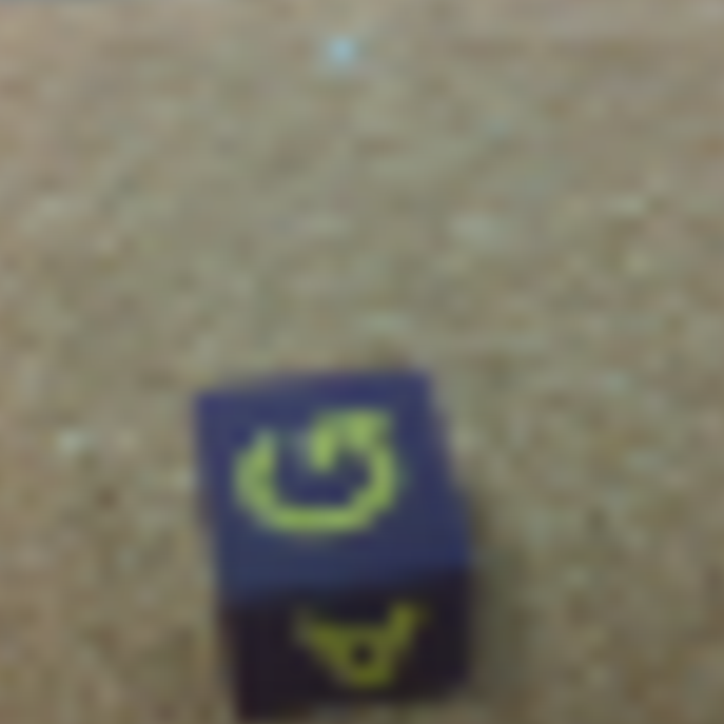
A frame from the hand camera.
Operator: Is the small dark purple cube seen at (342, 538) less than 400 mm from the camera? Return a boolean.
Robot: true
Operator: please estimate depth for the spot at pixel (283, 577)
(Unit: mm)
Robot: 267
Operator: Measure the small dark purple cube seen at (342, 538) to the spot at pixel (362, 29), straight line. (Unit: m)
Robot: 0.134
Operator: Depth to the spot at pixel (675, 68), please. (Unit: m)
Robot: 0.369
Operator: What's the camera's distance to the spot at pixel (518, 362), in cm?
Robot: 33.1
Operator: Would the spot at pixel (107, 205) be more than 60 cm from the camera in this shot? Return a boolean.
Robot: false
